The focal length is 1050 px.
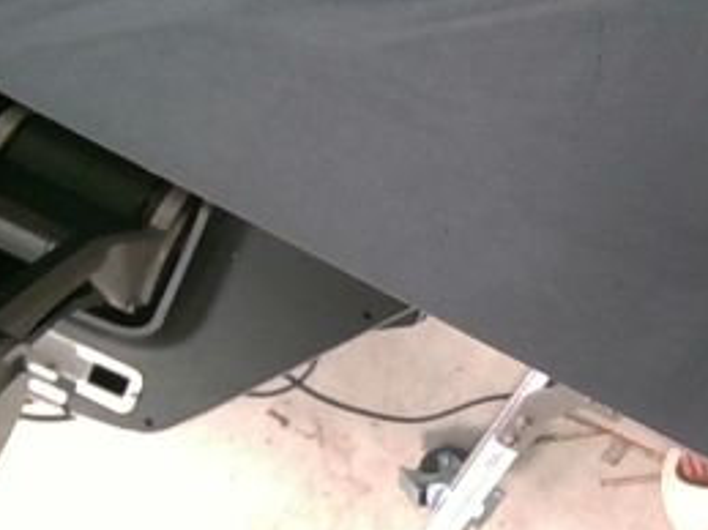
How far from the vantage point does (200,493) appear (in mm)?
1584

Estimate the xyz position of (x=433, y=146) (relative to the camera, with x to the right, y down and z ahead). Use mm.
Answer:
(21, -31, 276)

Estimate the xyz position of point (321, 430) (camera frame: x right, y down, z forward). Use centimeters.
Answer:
(-4.2, 23.4, 149.9)

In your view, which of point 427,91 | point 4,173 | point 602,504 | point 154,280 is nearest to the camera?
point 427,91

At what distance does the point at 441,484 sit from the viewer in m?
1.400

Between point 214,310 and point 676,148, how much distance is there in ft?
2.587

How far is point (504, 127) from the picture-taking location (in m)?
0.269

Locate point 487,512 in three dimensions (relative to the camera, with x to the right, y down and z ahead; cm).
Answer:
(18.3, 33.7, 140.9)

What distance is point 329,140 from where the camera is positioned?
280 mm

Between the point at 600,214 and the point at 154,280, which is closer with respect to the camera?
the point at 600,214

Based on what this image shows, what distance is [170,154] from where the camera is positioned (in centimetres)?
29.1

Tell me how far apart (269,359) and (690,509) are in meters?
0.595

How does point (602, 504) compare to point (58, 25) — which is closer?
point (58, 25)

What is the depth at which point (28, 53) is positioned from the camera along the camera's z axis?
28.6cm

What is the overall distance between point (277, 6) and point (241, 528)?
1421mm

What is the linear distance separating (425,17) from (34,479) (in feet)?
4.853

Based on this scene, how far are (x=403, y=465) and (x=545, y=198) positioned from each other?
4.117 ft

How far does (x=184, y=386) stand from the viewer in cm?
106.7

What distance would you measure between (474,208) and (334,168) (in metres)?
0.038

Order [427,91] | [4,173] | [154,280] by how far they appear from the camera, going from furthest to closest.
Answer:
[154,280]
[4,173]
[427,91]

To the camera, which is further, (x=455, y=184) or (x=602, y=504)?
(x=602, y=504)

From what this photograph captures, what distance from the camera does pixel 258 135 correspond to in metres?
0.283

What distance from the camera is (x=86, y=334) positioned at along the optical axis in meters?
1.047
